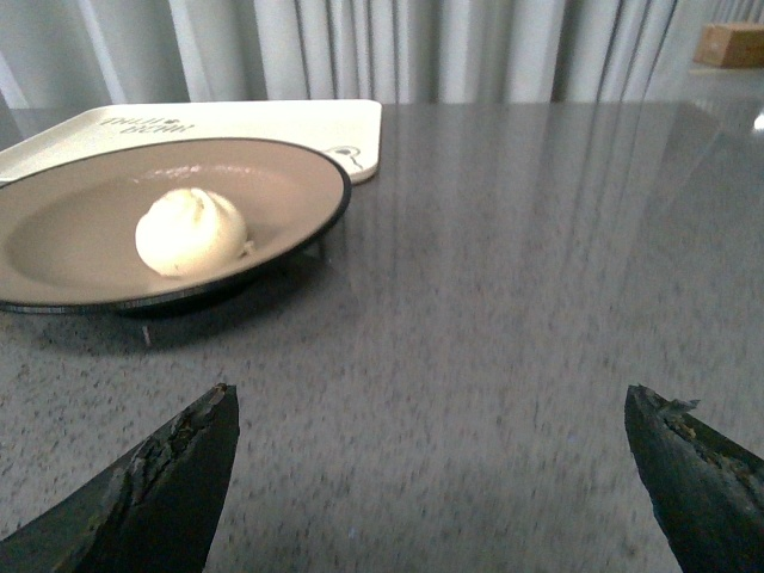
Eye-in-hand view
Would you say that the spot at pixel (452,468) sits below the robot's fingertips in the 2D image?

Yes.

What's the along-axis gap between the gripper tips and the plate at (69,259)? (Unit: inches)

6.7 inches in the pointing direction.

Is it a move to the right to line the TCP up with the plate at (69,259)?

no

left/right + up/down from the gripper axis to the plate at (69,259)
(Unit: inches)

Move 7.5 inches to the left and 2.0 inches down.

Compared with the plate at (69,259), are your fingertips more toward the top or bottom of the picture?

The fingertips are closer to the bottom edge than the plate at (69,259).

